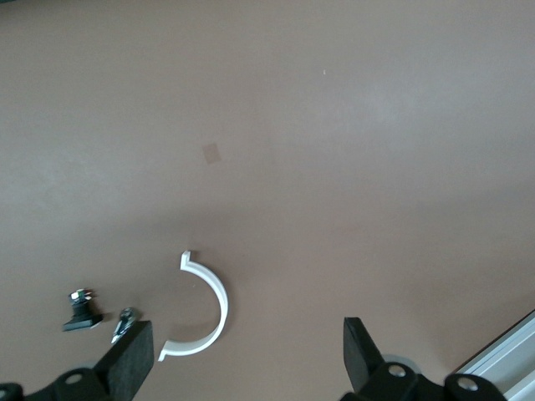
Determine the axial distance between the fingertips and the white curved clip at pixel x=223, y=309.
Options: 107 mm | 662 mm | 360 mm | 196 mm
360 mm
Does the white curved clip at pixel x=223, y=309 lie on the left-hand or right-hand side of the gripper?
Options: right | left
left
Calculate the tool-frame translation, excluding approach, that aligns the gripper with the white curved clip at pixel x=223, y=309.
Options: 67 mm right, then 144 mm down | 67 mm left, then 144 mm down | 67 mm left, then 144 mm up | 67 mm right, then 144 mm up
67 mm left, then 144 mm down
